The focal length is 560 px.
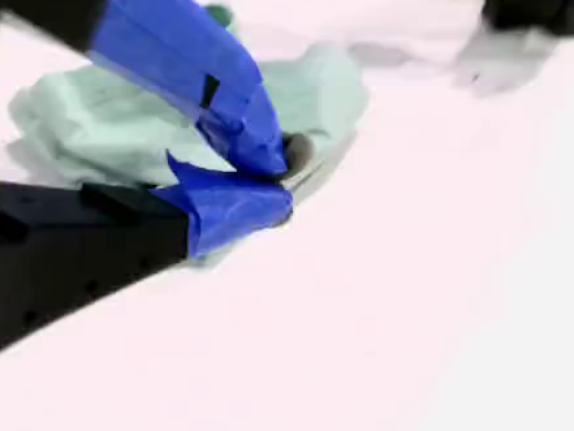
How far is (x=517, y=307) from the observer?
0.680ft

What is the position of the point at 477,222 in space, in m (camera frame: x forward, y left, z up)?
(0.254, -0.089, -0.003)

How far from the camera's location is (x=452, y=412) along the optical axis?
17.2 centimetres

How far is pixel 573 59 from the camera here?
1.412 ft

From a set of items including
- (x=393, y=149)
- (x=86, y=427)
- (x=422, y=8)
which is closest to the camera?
(x=86, y=427)

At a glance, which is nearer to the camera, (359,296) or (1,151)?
(359,296)

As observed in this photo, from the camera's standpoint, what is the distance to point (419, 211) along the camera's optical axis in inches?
10.35

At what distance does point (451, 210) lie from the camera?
263 millimetres

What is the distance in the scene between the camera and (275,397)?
0.180m

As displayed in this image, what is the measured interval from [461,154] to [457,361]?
6.20 inches

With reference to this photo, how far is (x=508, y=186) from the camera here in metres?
0.279

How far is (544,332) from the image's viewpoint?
0.197 metres

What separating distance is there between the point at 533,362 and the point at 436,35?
0.373 meters

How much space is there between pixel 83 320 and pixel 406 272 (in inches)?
4.83

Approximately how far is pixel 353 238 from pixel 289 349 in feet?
0.230

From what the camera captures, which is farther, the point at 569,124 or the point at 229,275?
the point at 569,124

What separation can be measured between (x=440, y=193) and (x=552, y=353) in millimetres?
109

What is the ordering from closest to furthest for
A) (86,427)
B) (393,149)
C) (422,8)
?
1. (86,427)
2. (393,149)
3. (422,8)

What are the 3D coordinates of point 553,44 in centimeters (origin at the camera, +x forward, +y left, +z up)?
(45.5, -22.6, 15.9)

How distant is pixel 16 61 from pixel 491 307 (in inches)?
15.70

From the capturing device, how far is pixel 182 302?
0.218 m

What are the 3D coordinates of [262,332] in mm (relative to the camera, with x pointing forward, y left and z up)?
(204, 8, -46)

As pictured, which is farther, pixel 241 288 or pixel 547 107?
pixel 547 107
